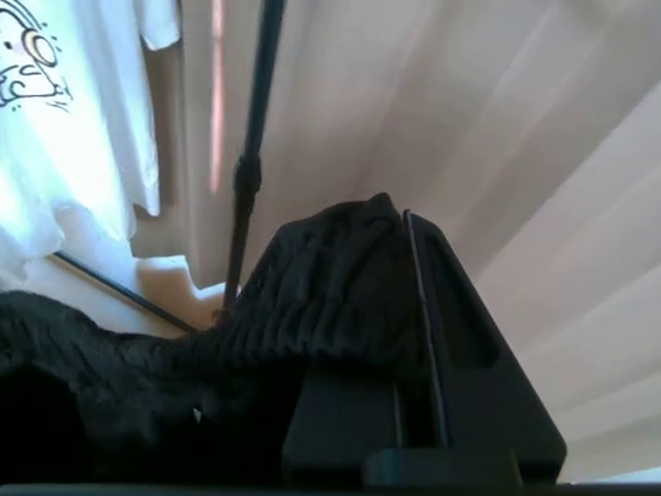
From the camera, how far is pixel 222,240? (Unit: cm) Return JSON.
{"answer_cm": 114.4}
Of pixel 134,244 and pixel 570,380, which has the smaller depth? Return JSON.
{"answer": "pixel 570,380"}
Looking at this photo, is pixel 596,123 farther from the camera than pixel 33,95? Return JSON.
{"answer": false}
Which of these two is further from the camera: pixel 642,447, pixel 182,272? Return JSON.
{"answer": "pixel 182,272"}
